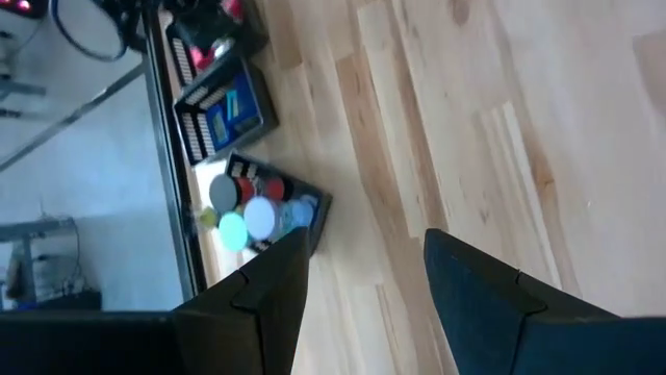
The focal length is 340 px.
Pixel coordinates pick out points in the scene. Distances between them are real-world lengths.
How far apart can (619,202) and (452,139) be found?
15.3cm

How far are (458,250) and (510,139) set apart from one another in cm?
28.3

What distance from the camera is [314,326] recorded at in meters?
0.452

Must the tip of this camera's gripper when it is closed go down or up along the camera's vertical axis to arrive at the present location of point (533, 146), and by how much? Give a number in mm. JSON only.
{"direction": "up", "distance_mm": 61}

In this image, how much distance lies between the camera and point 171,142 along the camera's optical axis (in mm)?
573

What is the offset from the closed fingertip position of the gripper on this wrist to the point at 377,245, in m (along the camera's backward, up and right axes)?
(-0.292, -0.046, 0.039)

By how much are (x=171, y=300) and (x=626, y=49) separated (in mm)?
2260

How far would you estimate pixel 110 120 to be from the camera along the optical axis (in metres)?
2.292

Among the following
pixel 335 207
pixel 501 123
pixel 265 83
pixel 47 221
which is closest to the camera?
pixel 501 123

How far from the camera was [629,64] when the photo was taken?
279 mm

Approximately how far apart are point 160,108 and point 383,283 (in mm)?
471

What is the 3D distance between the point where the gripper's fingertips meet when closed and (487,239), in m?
0.272

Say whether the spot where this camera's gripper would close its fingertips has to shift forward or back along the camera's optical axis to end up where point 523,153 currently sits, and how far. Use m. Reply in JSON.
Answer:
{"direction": "forward", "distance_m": 0.211}

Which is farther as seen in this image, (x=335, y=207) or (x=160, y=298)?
(x=160, y=298)

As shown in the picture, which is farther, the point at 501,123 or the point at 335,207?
the point at 335,207

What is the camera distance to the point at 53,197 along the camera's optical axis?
2772 mm

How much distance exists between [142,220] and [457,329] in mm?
2428

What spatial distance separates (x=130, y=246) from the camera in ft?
7.271

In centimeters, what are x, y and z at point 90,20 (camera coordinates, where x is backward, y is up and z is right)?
(-235.6, 120.5, -173.7)

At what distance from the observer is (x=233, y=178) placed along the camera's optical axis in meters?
0.383

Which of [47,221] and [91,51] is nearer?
[91,51]

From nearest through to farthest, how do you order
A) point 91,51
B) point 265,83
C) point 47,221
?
point 265,83 < point 91,51 < point 47,221

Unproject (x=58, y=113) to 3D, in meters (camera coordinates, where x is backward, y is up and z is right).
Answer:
(-2.693, 0.628, -2.239)

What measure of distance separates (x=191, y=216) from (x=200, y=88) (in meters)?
0.214

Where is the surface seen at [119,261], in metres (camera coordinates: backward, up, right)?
(-2.296, -0.490, -1.488)

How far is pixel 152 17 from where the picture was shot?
596 mm

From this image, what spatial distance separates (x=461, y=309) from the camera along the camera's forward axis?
80 millimetres
